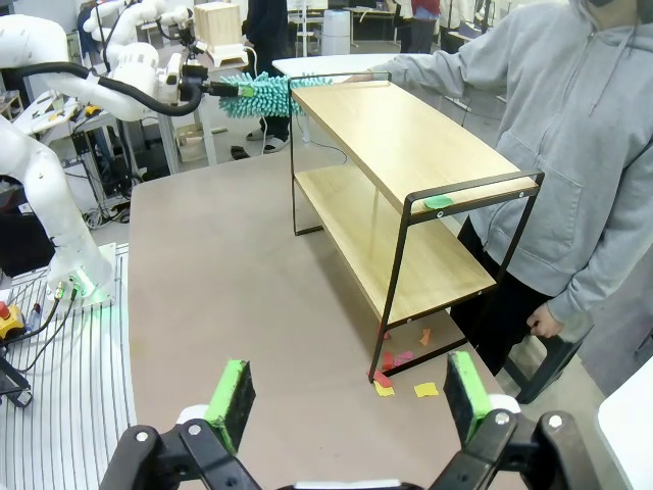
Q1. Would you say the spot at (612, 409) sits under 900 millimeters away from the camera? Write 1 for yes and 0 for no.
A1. 1

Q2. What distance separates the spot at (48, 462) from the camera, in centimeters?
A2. About 52.3 centimeters

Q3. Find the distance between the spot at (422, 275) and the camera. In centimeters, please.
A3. About 53.4 centimeters

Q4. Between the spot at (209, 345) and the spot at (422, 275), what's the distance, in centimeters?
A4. About 38.8 centimeters

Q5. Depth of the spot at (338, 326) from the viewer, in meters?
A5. About 0.661 meters

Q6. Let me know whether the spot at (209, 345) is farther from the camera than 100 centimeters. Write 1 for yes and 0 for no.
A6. 0

